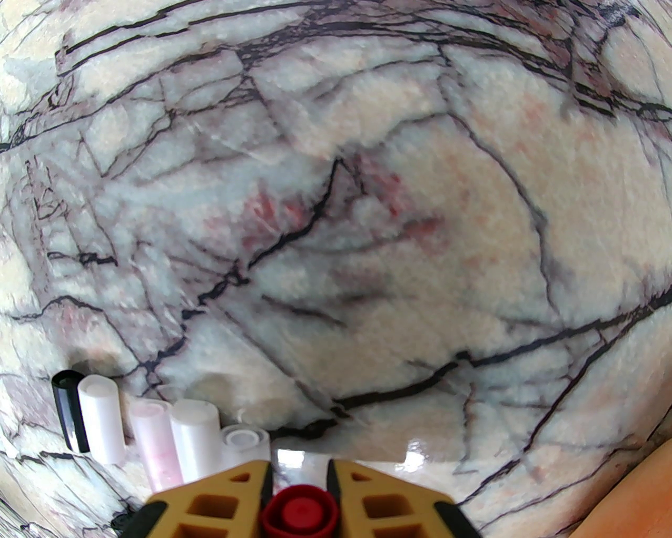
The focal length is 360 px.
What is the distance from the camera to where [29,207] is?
0.323 feet

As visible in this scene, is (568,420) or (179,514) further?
(568,420)

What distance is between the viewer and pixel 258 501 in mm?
64

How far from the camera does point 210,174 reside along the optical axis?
0.306 feet

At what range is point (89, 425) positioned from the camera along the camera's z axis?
91 millimetres

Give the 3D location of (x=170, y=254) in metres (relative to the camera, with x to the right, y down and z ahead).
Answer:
(-0.048, -0.004, 0.097)

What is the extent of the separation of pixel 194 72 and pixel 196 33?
0.016 m

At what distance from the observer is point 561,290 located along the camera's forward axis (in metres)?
0.091

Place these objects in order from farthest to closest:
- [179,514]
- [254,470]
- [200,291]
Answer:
1. [200,291]
2. [254,470]
3. [179,514]

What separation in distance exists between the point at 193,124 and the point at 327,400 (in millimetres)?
90

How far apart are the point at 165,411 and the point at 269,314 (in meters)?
0.048

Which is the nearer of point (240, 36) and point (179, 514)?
point (179, 514)

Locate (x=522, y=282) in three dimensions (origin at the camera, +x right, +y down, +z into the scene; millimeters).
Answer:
(54, 4, 92)

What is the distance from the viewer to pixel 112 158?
9.4 cm

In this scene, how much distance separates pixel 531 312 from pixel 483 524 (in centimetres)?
8.8

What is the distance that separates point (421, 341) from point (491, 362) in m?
0.024

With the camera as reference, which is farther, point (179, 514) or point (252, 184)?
point (252, 184)

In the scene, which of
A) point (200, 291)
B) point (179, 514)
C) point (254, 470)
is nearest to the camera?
point (179, 514)

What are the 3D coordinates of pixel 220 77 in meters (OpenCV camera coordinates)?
(-0.033, -0.057, 0.090)

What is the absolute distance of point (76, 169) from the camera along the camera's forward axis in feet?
0.314

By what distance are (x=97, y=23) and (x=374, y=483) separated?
0.182 m

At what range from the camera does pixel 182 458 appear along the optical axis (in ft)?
0.293

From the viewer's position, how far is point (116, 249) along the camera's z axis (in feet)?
0.320
